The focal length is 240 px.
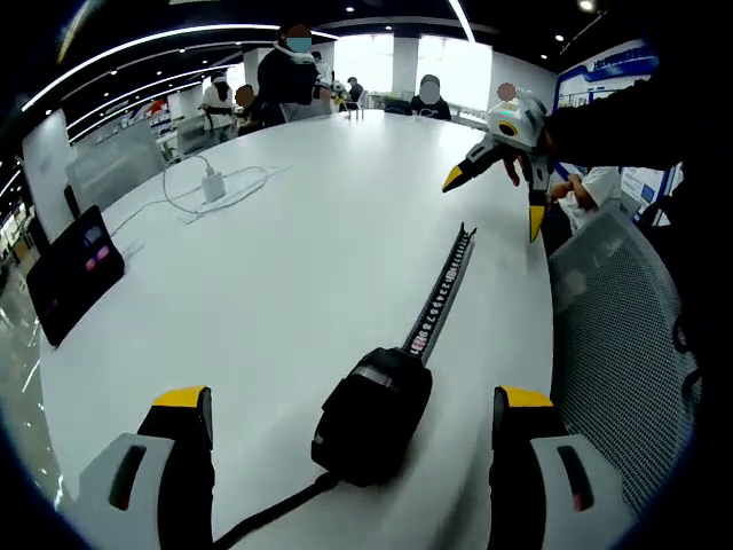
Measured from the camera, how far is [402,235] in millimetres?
351

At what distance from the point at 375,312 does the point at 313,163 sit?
49.6cm

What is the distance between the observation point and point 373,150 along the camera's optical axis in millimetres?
695

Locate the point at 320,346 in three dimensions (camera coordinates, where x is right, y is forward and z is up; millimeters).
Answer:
(-38, 219, -65)

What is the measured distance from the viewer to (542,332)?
22.7cm

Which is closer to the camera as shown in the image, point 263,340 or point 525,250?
point 263,340

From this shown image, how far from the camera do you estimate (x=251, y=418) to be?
16.3cm

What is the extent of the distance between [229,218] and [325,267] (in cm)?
23.1

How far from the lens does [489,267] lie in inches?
12.06

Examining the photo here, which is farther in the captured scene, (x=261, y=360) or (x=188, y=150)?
(x=188, y=150)

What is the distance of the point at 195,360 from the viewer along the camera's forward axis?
19.4 cm

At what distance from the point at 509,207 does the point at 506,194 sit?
9.3 cm

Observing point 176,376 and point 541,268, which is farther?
point 541,268

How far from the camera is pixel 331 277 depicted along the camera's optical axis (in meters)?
0.28

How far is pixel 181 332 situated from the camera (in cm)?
21.4

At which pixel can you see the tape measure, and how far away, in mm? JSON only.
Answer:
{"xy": [372, 413], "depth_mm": 95}

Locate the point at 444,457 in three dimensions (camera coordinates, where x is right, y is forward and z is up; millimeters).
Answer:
(68, 146, -145)

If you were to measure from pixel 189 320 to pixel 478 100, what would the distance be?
5.84m
